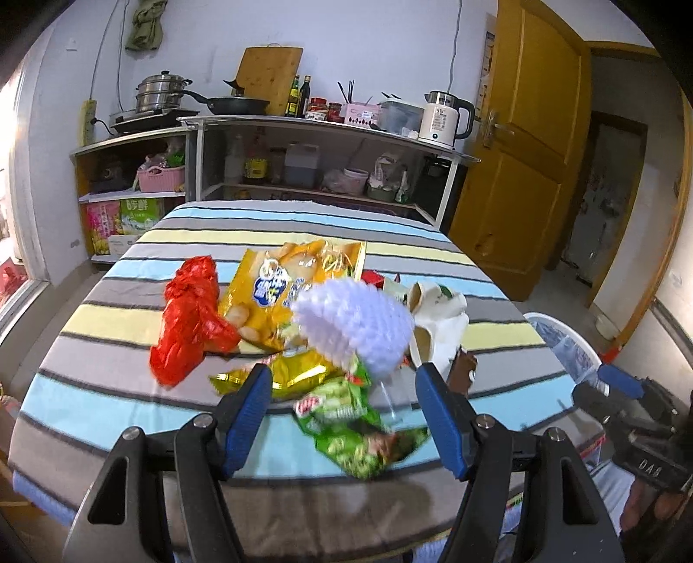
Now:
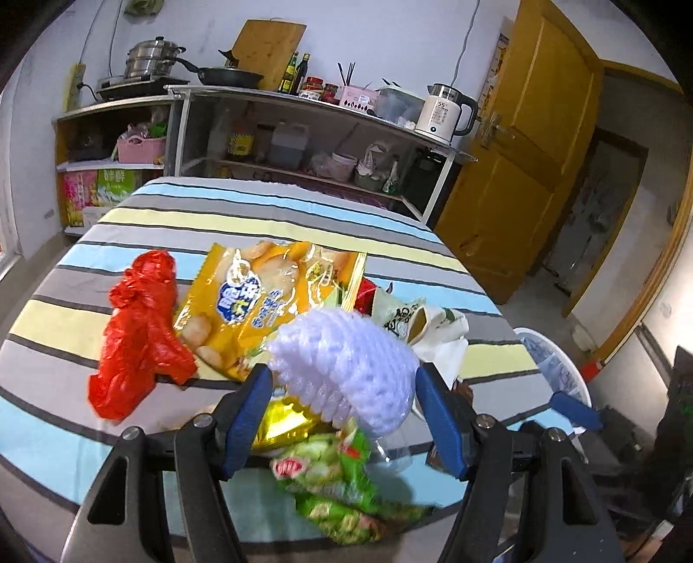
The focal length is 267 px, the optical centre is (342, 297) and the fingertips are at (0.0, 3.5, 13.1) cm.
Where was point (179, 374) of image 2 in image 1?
[225, 344]
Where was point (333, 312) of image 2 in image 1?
[339, 279]
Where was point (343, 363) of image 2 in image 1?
[342, 314]
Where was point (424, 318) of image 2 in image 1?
[419, 290]
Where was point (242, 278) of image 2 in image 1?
[272, 273]
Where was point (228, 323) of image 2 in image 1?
[263, 307]
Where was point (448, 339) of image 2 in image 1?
[449, 315]
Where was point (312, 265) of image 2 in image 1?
[327, 256]
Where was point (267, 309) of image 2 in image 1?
[293, 292]
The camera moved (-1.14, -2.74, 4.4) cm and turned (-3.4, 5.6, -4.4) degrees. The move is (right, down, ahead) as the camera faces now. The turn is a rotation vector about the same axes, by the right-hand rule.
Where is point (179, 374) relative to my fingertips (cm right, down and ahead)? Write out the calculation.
Same point in image 1: (225, 344)
Lens distortion: too large to triangulate
Depth ≈ 13.0 cm
Right of the camera ≈ -9.5 cm
Down from the camera ≈ 4.5 cm
From the fingertips = (right, down, depth) - fingertips = (-9.5, 4.5, 13.0) - (0.0, 3.5, 13.1) = (-9.5, 1.0, -0.1) cm
Between the fingers? no
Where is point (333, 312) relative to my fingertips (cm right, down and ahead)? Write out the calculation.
Same point in image 1: (339, 279)
Lens distortion: small
With the camera's turn undone = (339, 279) rotated by (3.4, -5.6, 4.4) degrees = (315, 262)
Disparity in y = 262 - 312 = -50 px
Pixels from centre = 262 - 297 = -35 px
Depth = (focal length * move down - pixels from centre * move ahead) / disparity = (267 * (-2.74) - (-35) * 4.4) / (-50) = (-731.58 - (-154)) / (-50) = -577.58 / (-50) = 11.6 cm
Right of the camera = (x - centre x) * depth / focal length = (333 - 342) * 11.6 / 267 = -0.4 cm
Down from the camera = (y - centre y) * depth / focal length = (312 - 297) * 11.6 / 267 = 0.7 cm
From the fingertips = (right, down, depth) - fingertips = (-0.4, 0.7, 11.6) - (0.0, 3.5, 13.1) = (-0.4, -2.8, -1.5) cm
Between the fingers? no
